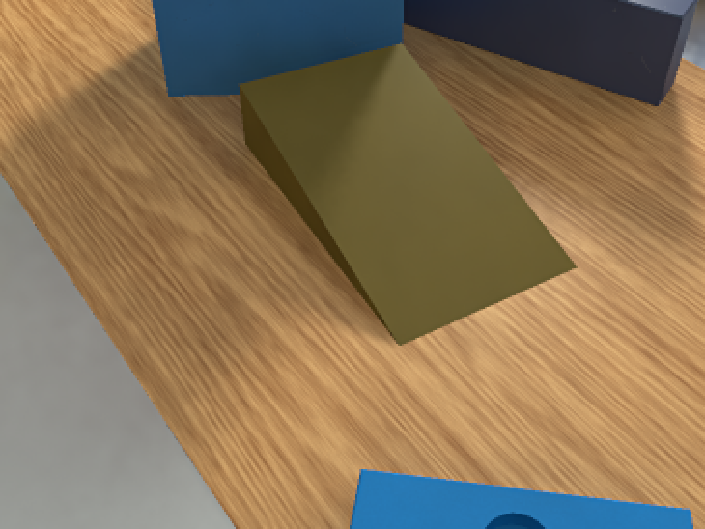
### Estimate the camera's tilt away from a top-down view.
about 46 degrees

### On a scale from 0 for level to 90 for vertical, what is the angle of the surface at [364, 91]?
about 13 degrees

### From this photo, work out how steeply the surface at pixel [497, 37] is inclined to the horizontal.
about 90 degrees

